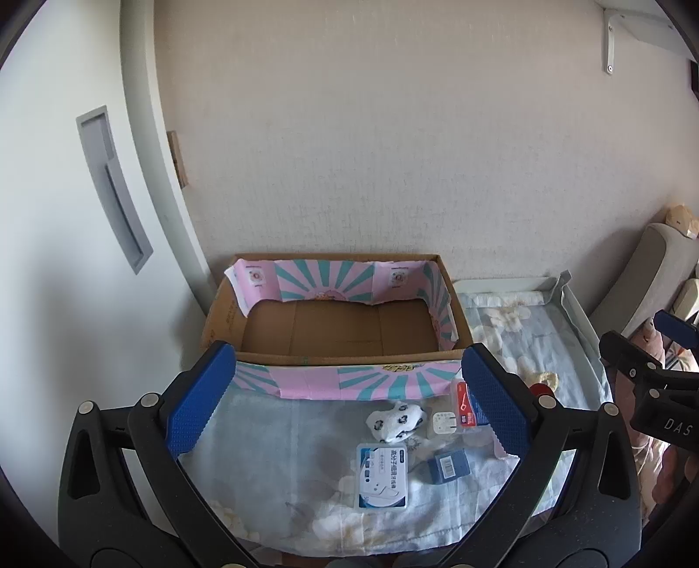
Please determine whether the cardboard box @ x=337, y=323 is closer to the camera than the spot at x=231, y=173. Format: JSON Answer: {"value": false}
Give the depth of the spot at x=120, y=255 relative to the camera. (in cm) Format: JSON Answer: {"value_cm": 20.7}
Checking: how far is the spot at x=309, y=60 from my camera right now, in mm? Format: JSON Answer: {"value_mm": 203}
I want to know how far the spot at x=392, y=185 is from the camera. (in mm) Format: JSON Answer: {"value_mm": 300}
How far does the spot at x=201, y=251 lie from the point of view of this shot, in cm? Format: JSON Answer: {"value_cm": 35.0}
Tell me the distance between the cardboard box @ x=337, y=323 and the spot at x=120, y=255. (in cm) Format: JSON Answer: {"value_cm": 32.0}
